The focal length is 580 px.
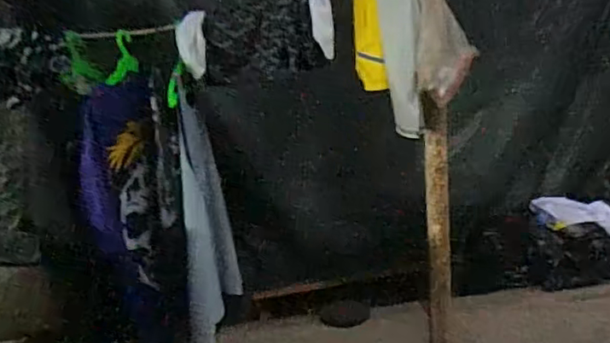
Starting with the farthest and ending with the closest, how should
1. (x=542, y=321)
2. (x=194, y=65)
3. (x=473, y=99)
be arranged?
(x=473, y=99) > (x=542, y=321) > (x=194, y=65)

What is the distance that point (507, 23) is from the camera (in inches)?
79.46

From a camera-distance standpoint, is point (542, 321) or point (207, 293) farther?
point (542, 321)

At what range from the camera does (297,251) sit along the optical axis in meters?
1.700

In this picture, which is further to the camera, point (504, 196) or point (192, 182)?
point (504, 196)

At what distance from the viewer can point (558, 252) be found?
1869mm

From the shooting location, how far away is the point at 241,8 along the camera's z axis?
1.438 metres

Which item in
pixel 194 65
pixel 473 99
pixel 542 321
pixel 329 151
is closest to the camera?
pixel 194 65

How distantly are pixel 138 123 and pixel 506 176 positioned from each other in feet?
4.349

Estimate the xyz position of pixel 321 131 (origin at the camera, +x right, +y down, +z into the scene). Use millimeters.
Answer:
(45, -110, 1590)

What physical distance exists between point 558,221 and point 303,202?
87.3 cm

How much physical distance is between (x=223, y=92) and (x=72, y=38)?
386 mm

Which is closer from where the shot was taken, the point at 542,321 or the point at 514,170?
the point at 542,321

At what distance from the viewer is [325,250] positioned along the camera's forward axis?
1703 millimetres

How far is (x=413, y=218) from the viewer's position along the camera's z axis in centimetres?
165.5

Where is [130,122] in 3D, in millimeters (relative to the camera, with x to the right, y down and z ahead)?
(-437, -123, 1459)

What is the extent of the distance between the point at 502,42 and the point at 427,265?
0.898 m

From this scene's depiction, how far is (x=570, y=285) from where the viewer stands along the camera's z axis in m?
1.849

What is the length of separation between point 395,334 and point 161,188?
2.676 feet

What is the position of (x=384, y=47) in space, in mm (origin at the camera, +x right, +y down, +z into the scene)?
(200, -312, 1442)

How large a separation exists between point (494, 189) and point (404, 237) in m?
0.602

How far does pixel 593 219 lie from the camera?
187.8 centimetres

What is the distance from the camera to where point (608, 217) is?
1.882 m
